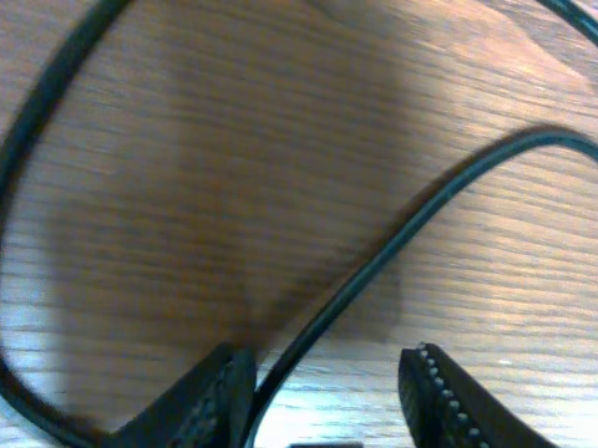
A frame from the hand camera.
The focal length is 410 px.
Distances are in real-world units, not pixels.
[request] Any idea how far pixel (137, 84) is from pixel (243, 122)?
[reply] The distance of pixel (137, 84) from pixel (243, 122) is about 0.9 in.
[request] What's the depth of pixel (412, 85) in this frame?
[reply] Seen from the camera, pixel (412, 85) lies at a depth of 4.0 in.
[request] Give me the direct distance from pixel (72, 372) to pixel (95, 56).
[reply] Measured in 3D, the distance from pixel (72, 372) to pixel (95, 56) is 2.7 in.
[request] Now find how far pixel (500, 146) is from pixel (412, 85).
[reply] In the real scene, pixel (412, 85) and pixel (500, 146) are separated by 1.2 in, point to point.
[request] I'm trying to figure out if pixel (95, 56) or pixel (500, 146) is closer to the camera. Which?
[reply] For pixel (95, 56) versus pixel (500, 146), closer to the camera is pixel (95, 56).
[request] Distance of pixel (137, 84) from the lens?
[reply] Pixel (137, 84) lies at roughly 3.5 in from the camera.
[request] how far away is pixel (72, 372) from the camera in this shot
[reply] Pixel (72, 372) is at a depth of 3.6 in.
